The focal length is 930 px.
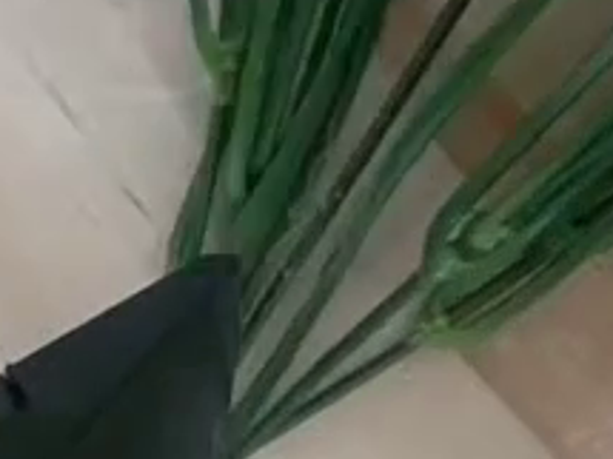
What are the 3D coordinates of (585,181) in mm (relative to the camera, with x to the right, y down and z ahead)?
(33, -6, 106)

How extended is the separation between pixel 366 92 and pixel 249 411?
4.4 cm

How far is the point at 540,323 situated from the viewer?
11.8 centimetres

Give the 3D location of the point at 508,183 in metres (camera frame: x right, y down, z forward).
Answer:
(0.025, -0.006, 0.111)

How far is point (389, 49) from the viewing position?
110mm

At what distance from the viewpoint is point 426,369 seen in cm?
12.4

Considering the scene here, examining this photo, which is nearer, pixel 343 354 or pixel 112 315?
pixel 112 315

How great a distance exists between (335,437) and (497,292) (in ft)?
0.107

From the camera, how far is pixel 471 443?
12.5 cm

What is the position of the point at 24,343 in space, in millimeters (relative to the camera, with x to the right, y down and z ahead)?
(-39, 16, 138)

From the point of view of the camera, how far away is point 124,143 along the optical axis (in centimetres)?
12.7

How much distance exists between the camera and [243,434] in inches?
4.92

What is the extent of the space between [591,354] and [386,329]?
0.088ft

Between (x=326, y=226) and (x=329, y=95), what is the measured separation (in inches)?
0.66

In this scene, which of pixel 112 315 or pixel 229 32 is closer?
pixel 112 315

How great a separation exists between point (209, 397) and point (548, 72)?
5.3cm

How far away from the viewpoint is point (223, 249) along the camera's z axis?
119mm

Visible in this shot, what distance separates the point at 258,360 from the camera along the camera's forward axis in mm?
124

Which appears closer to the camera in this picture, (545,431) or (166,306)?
(166,306)

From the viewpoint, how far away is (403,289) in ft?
0.385

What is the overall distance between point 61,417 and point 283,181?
0.050 metres
